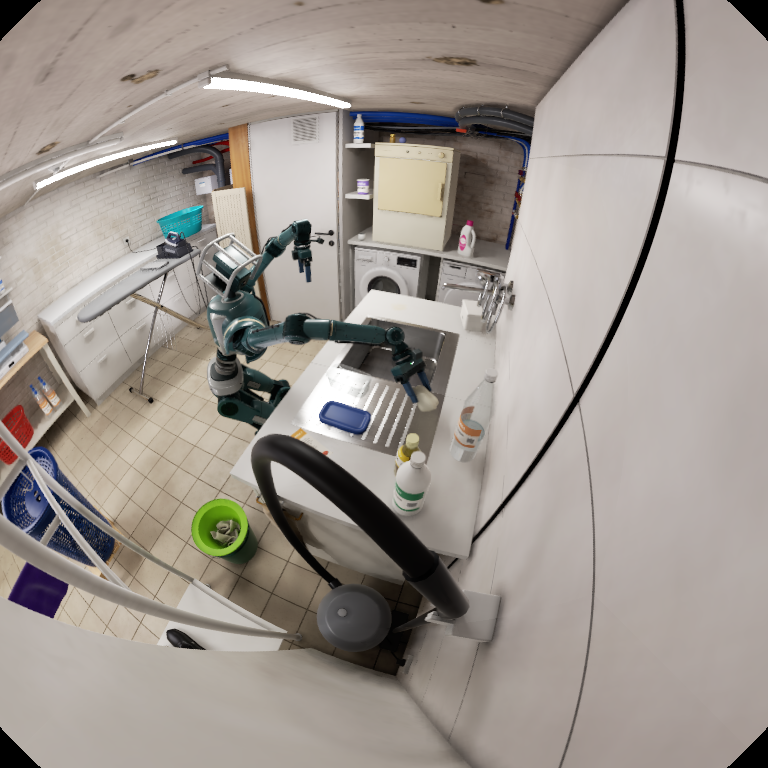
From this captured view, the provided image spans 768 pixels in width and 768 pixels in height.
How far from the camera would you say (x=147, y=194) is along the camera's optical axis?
2375 mm

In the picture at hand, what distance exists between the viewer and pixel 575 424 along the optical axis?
0.356 meters

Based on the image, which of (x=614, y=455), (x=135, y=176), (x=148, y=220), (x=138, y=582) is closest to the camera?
(x=614, y=455)

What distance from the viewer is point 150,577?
1.205 m

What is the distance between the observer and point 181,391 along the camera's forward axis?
7.659 ft

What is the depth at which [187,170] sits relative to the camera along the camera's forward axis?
2.657 m

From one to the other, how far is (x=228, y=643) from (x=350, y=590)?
655mm

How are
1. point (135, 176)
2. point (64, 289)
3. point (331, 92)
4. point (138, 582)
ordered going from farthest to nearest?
point (135, 176) > point (64, 289) > point (138, 582) > point (331, 92)

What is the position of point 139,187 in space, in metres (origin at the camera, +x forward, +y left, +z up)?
(2.225, 2.764, 2.222)

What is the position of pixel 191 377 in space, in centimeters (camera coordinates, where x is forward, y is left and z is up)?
(247.1, 176.5, 6.0)

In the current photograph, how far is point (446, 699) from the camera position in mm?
361

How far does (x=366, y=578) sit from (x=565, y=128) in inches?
77.34

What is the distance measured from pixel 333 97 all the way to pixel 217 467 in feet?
7.758

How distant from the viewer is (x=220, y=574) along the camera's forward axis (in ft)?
4.345

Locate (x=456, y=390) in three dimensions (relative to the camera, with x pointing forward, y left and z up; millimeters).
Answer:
(1153, -274, -25)

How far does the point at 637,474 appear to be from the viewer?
0.193 meters

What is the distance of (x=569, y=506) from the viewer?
30.3 centimetres

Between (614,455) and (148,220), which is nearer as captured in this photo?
(614,455)

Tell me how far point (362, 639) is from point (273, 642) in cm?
42.5

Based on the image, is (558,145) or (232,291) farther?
(232,291)

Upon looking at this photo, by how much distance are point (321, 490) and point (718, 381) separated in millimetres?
374

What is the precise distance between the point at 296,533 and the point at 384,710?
0.746 meters

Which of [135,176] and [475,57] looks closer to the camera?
[475,57]
